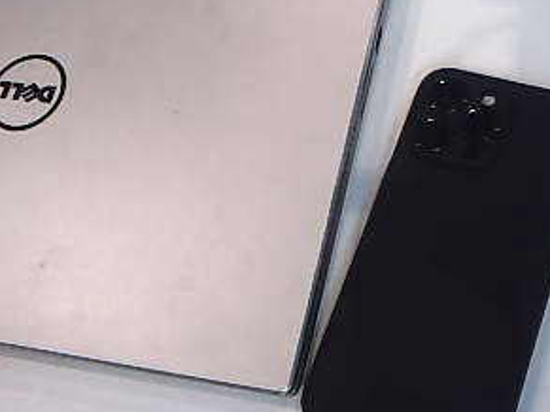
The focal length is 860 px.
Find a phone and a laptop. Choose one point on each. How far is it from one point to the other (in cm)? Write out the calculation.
Phone: pixel (426, 346), depth ≈ 33.1 cm
Laptop: pixel (78, 110), depth ≈ 40.0 cm
Gap in the image plane ≈ 18.4 cm
Depth gap = 40.0 − 33.1 = 6.9 cm
Total distance = √(gap in the image plane² + depth gap²) = √(18.4² + 6.9²) = 19.7 cm
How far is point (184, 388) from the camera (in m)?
0.355
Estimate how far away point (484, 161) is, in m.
0.351
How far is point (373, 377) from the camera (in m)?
0.332
